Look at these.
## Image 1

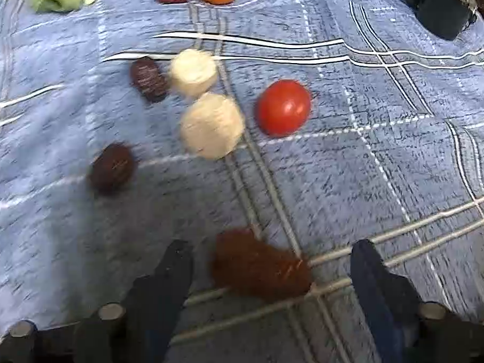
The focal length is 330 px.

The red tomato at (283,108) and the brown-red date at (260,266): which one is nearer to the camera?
brown-red date
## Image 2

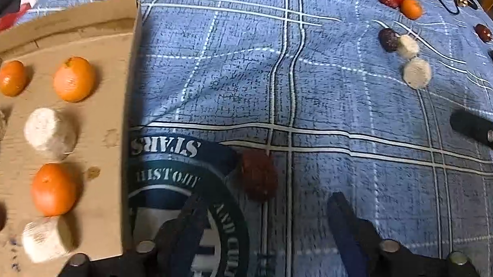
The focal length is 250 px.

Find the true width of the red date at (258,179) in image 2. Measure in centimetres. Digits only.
2.4
